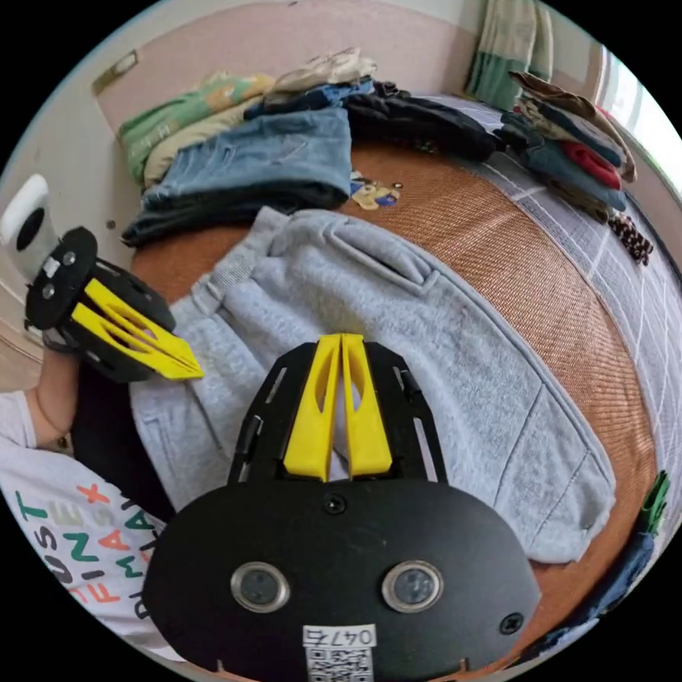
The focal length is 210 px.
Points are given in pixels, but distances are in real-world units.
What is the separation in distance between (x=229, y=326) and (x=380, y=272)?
7.78 inches

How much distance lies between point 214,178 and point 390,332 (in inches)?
16.65

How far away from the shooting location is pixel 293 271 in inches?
10.15

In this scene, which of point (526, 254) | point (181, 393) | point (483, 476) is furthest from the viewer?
point (526, 254)

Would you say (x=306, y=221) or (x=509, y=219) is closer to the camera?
(x=306, y=221)

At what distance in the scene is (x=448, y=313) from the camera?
23.5 cm

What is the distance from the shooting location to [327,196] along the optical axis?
0.33 metres

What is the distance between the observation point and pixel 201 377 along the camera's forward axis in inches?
8.77

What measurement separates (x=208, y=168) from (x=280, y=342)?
491 mm

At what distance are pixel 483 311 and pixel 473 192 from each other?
31.7 cm

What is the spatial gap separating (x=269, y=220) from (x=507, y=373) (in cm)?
38.4

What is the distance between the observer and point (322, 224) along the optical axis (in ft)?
0.83

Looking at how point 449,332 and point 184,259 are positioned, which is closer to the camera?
point 449,332

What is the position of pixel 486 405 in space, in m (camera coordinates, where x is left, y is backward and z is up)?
(-0.169, -0.208, -0.076)

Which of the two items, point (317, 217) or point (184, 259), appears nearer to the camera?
point (317, 217)

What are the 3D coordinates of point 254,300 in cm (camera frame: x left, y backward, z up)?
(10.6, -24.7, 5.0)

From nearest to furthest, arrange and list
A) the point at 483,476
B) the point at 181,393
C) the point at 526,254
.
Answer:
the point at 483,476
the point at 181,393
the point at 526,254

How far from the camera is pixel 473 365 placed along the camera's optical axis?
0.726ft

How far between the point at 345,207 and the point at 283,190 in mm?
114

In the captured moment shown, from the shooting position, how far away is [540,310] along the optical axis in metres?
0.25

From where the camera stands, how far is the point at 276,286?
0.844 feet

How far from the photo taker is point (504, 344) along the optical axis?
0.22 m

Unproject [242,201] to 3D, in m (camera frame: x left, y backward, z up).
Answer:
(0.180, -0.316, 0.250)
